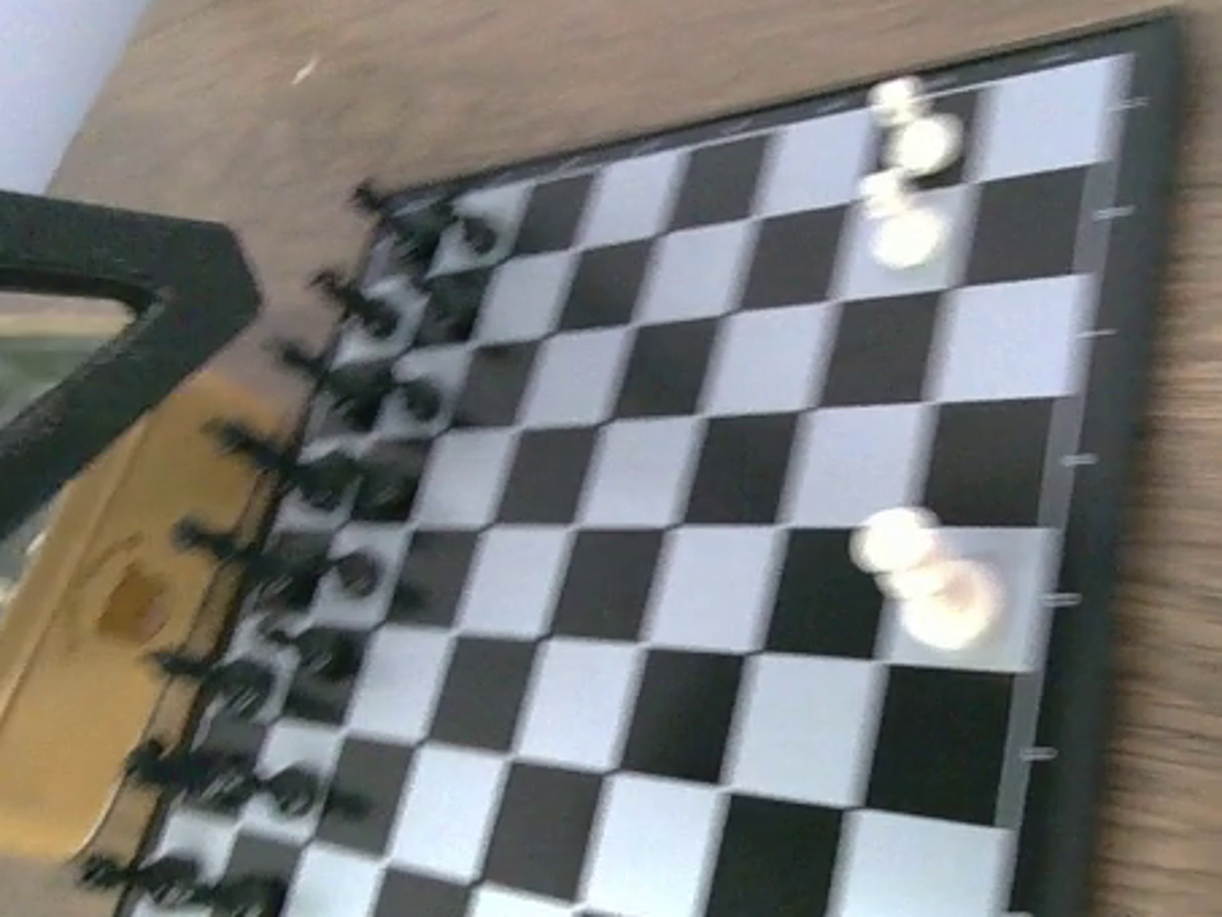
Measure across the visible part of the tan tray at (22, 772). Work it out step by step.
Real size ≈ 17.6 cm
Edges: (6, 851), (240, 386)
Size in the image = √((240 - 6)² + (851 - 386)²) = 521 px
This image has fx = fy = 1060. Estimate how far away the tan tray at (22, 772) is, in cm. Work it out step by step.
Depth = focal length × real size / size in the image = 1060 × 17.6 / 521 = 35.8 cm
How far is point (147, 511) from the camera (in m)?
0.358
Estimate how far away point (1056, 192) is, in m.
0.249
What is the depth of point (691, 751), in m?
0.241
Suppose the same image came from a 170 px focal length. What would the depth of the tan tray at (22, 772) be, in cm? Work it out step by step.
Depth = focal length × real size / size in the image = 170 × 17.6 / 521 = 5.7 cm
